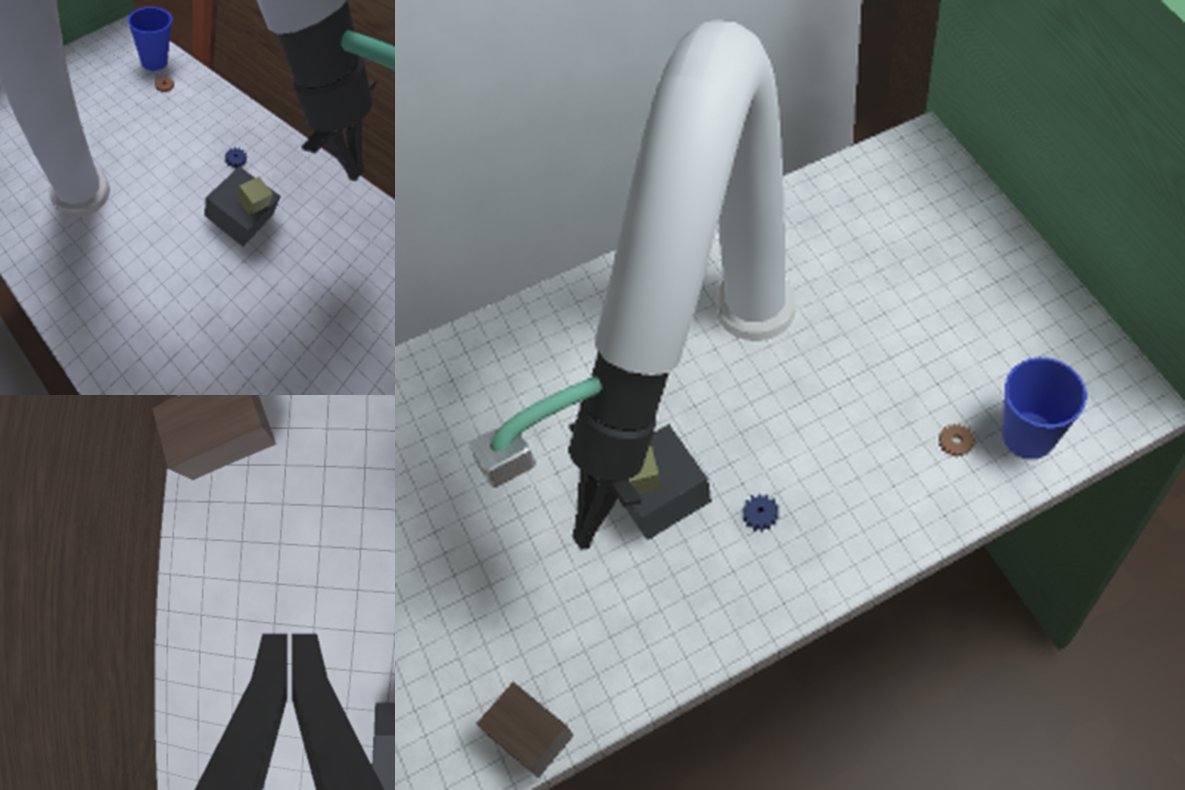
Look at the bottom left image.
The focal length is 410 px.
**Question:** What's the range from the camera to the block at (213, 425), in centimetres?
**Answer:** about 24.3 cm

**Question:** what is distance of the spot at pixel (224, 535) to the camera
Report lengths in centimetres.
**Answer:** about 28.3 cm

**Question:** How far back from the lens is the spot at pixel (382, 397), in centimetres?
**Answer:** about 23.1 cm

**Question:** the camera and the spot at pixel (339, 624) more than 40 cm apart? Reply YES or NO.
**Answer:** NO

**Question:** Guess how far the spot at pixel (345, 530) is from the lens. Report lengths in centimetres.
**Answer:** about 24.8 cm

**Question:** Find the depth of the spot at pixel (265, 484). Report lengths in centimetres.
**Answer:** about 26.8 cm

